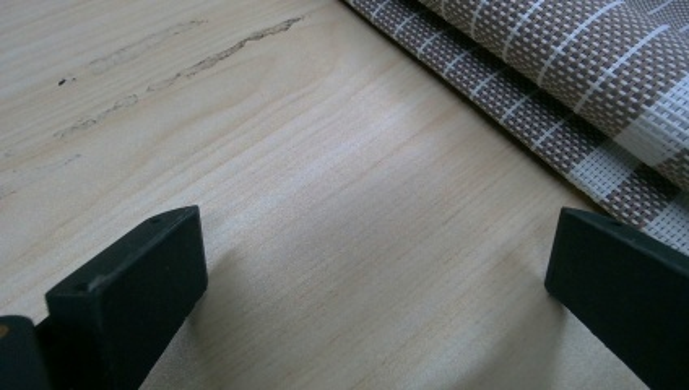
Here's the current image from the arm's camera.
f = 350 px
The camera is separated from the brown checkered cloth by 9.0 cm.
